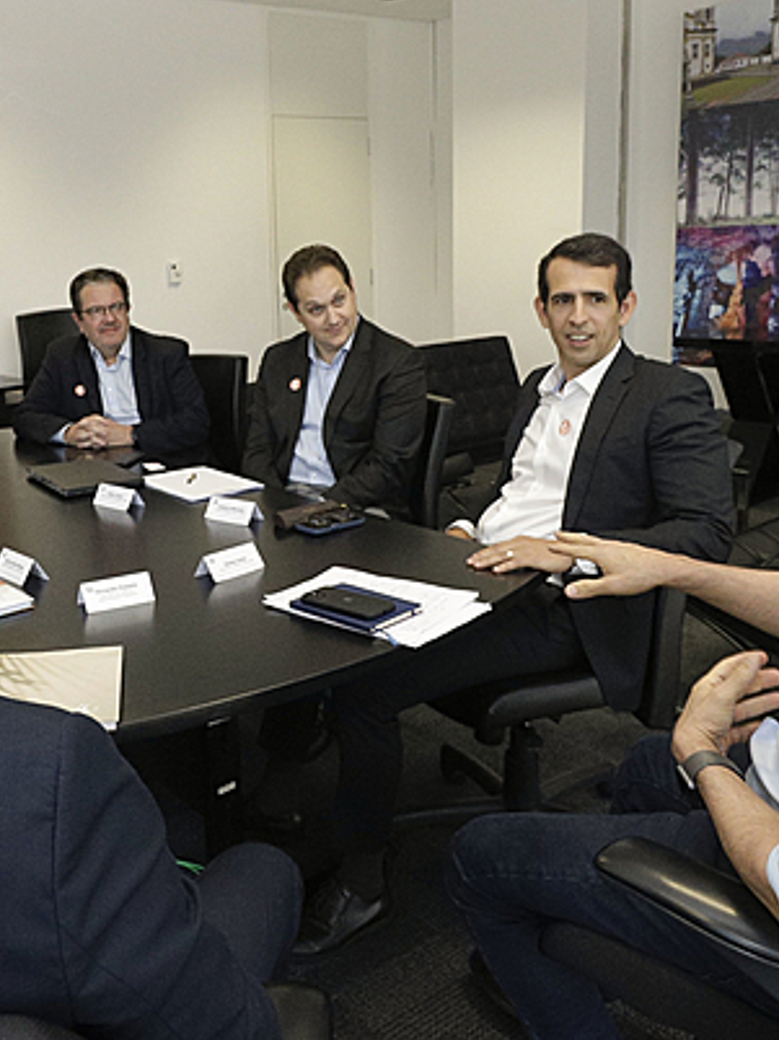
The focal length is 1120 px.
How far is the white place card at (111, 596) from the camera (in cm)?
210.4
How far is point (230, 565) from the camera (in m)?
2.270
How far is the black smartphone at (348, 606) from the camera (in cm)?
196.0
